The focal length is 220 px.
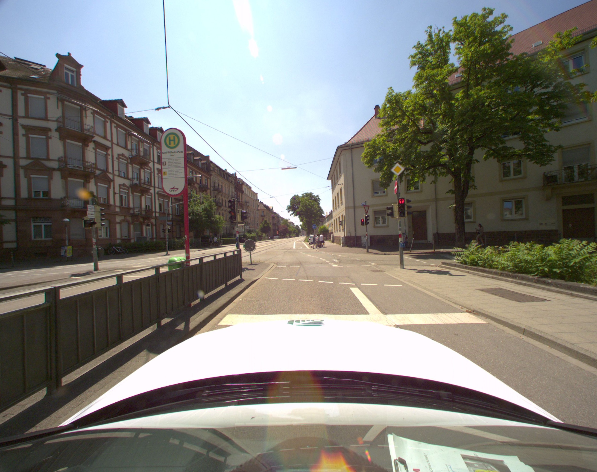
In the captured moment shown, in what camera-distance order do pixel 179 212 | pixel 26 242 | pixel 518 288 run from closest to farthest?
1. pixel 518 288
2. pixel 26 242
3. pixel 179 212

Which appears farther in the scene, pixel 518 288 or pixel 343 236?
pixel 343 236

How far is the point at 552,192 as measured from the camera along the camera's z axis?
1551cm

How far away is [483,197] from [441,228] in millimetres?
3753

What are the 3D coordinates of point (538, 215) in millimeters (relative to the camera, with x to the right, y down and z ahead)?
(16860, -1371, 15995)

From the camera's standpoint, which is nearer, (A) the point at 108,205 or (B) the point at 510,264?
(B) the point at 510,264

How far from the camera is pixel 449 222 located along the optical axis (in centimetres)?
1927

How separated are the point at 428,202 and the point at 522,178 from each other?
20.3ft

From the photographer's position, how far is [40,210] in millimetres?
20202

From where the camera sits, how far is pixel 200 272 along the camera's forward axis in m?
4.89

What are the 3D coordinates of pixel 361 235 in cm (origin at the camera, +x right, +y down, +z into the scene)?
(591, 11, 2252)

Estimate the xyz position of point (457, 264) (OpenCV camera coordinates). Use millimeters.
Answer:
(5941, 1140, 8549)

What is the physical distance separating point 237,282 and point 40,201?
26.1 m

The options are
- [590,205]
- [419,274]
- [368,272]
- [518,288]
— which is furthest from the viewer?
[590,205]

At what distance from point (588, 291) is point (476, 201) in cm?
1635

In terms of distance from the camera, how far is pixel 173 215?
121ft

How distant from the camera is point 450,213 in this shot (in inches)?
755

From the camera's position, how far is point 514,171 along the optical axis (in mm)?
16940

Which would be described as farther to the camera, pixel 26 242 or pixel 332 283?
pixel 26 242

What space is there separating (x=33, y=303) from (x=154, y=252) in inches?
926

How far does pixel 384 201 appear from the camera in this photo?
21842 mm

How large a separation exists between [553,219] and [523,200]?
2104 millimetres

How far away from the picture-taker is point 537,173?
16.0 m
